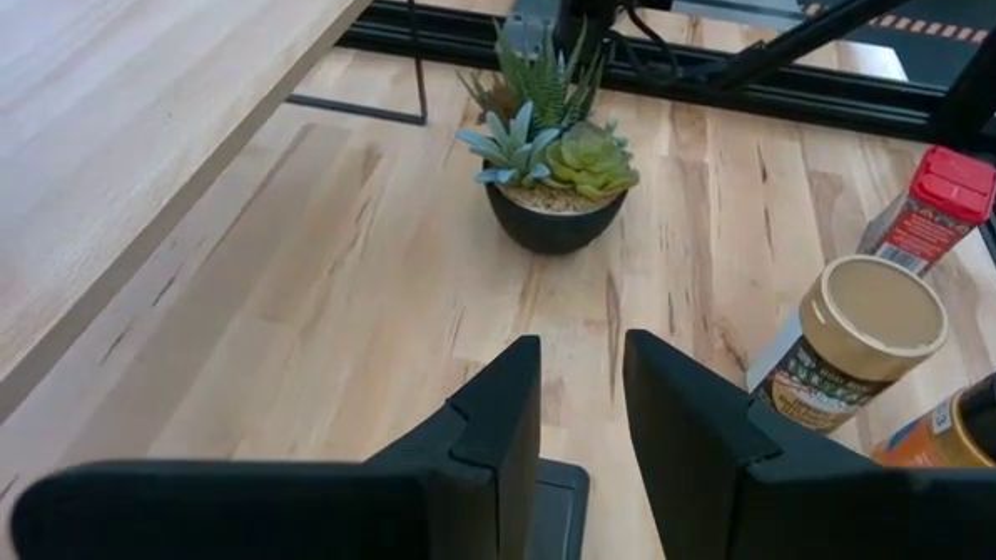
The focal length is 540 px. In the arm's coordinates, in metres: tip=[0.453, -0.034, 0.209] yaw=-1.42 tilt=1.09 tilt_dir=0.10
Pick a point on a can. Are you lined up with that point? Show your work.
Can: at (863, 331)
Where the gripper would land, going straight down: below the picture
Error right in the picture ≈ 0.152 m
Error up in the picture ≈ 0.087 m
Picture right, in the arm's axes = (cos(yaw), sin(yaw)) = (cos(-1.42), sin(-1.42)) = (0.150, -0.989)
Picture up, in the arm's axes = (-sin(yaw), cos(yaw)) = (0.989, 0.150)
Move = error right · picture right + error up · picture up = 0.152 · (0.150, -0.989) + 0.087 · (0.989, 0.150) = (0.109, -0.137) m
Target = tip + move = (0.453, -0.034) + (0.109, -0.137) = (0.562, -0.171) m
Distance to move = √(0.109² + (-0.137)²) = 0.175 m
Lined up (within 0.02 m)? 0.175 ≥ 0.02, so no
